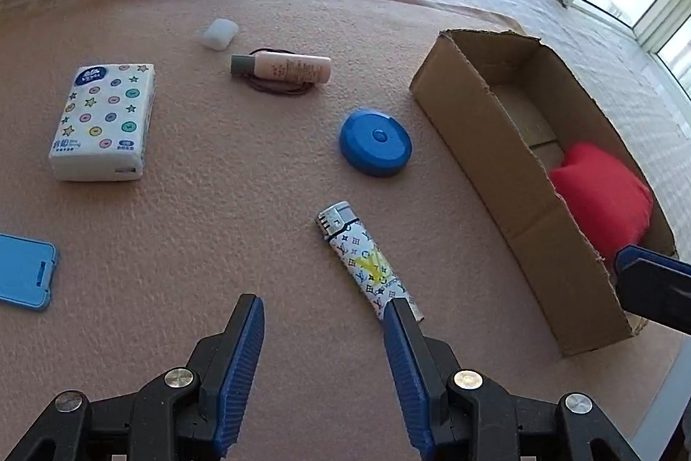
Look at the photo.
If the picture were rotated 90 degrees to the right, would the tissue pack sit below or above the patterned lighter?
Above
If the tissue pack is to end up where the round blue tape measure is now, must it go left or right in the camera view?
Right
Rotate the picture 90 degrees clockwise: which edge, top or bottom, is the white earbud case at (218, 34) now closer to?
Top
